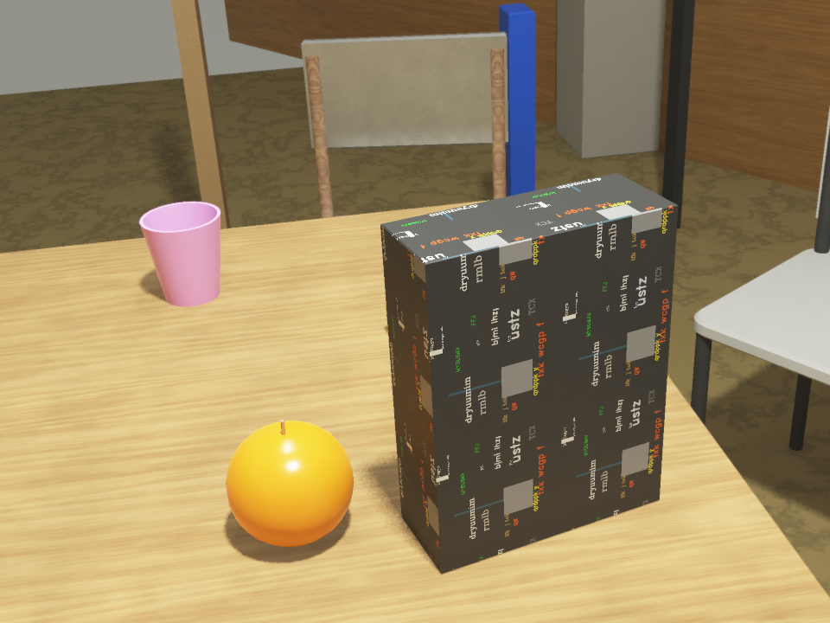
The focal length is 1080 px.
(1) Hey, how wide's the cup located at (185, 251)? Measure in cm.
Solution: It measures about 6.4 cm.
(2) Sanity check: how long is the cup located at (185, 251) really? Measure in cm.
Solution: I'd put the cup located at (185, 251) at 10.2 cm.
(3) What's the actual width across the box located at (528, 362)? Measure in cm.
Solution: Looks like 17.4 cm.
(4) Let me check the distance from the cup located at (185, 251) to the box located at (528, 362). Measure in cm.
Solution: About 46.5 cm, straight-line.
